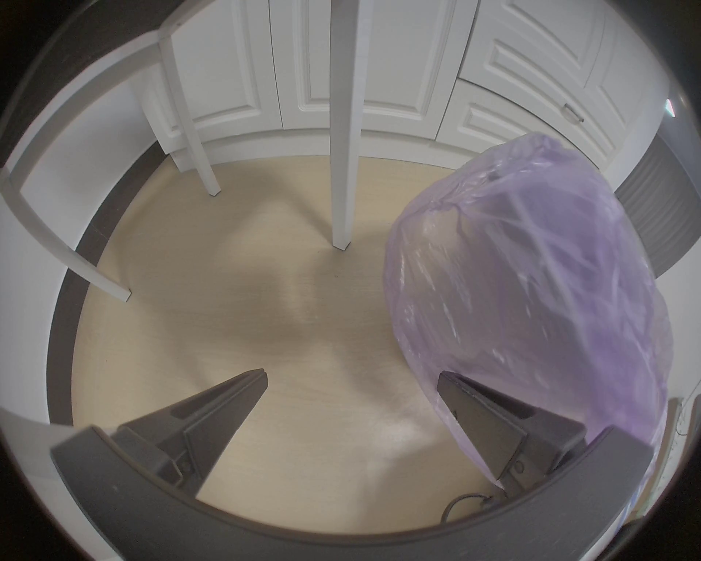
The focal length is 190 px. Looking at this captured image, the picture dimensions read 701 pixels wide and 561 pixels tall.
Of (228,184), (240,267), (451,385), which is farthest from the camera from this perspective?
(228,184)

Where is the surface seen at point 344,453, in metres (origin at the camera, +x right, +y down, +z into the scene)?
(-0.008, 0.232, 0.199)

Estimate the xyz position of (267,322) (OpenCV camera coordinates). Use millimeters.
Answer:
(-126, 63, 270)

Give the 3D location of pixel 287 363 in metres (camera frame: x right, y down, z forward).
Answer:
(-0.088, 0.117, 0.247)

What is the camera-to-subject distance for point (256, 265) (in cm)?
31.1

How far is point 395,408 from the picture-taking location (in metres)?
0.23

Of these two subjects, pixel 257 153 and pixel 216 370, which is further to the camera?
pixel 257 153

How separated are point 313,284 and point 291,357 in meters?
0.12

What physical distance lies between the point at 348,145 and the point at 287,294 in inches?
8.82

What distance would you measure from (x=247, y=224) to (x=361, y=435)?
42.0 centimetres

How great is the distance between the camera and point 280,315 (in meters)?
0.28

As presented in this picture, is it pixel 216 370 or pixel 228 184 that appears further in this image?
pixel 228 184

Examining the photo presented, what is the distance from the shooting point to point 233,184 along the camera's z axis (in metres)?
0.41

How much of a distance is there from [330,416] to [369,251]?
27.0 centimetres

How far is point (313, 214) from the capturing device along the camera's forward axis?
36.8 cm

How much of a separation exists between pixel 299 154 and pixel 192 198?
1.045ft

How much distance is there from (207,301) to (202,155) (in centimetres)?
31.7

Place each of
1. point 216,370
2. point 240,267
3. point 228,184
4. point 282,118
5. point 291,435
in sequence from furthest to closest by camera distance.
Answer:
point 228,184 > point 282,118 > point 240,267 > point 216,370 > point 291,435

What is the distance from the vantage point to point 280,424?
0.690 ft

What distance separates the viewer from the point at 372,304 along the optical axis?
0.966 feet

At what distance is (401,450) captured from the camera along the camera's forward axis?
7.96 inches

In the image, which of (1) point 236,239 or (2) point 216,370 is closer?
(2) point 216,370

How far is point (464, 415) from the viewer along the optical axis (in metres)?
0.06
